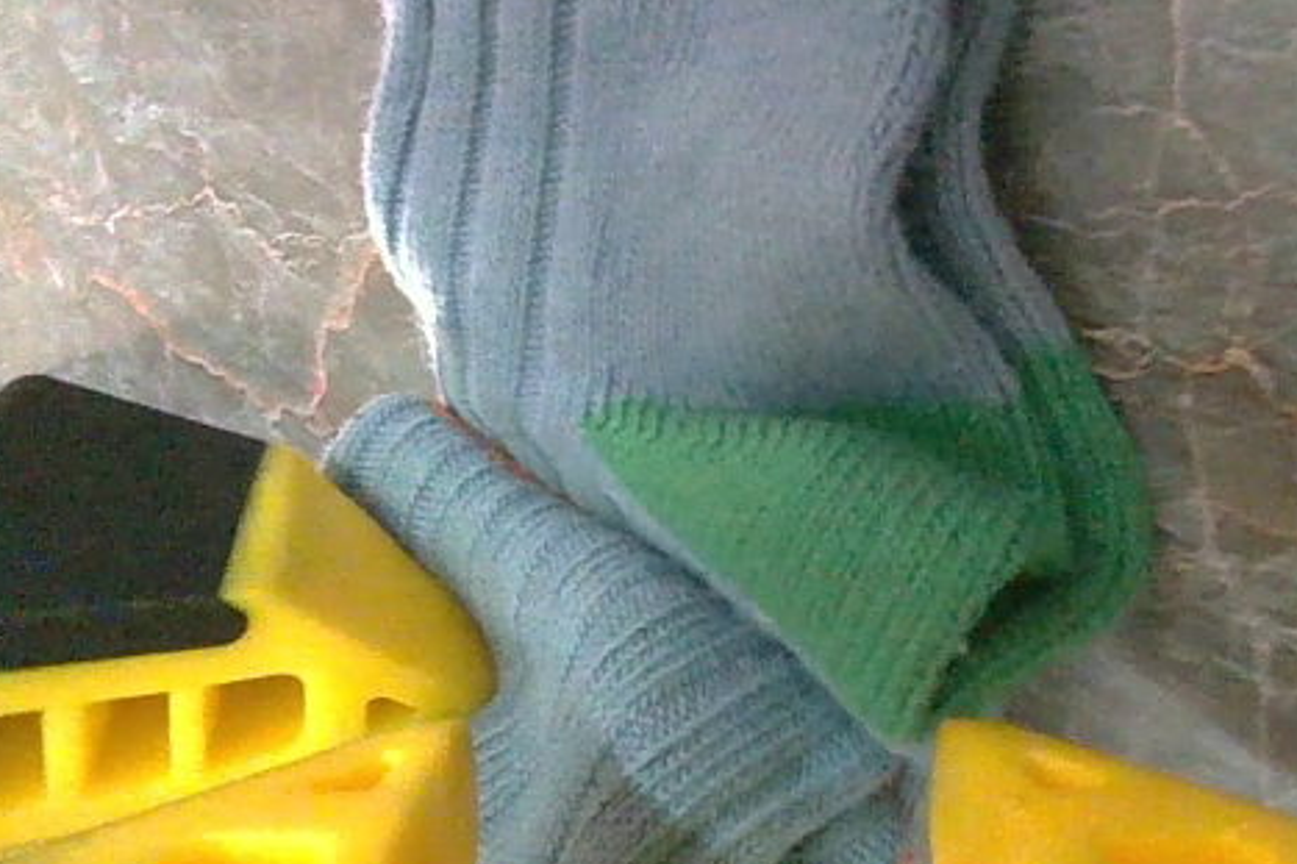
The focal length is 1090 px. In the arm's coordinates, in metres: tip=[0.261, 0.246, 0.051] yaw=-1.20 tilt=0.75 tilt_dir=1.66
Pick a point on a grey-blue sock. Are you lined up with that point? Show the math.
Grey-blue sock: at (665, 206)
Going straight down, the gripper lands at: (782, 718)
Gap right in the image ≈ -0.024 m
Gap up in the image ≈ 0.045 m
Image right, in the arm's axes = (cos(yaw), sin(yaw)) = (cos(-1.20), sin(-1.20)) = (0.362, -0.932)
Image up, in the arm's axes = (-sin(yaw), cos(yaw)) = (0.932, 0.362)
Move = gap right * image right + gap up * image up = -0.024 * (0.362, -0.932) + 0.045 * (0.932, 0.362) = (0.033, 0.039) m
Goal = tip + move = (0.261, 0.246) + (0.033, 0.039) = (0.294, 0.285) m
Distance to move = sqrt(0.033^2 + 0.039^2) = 0.051 m
Lined up (within 0.02 m)? 0.051 >= 0.02, so no
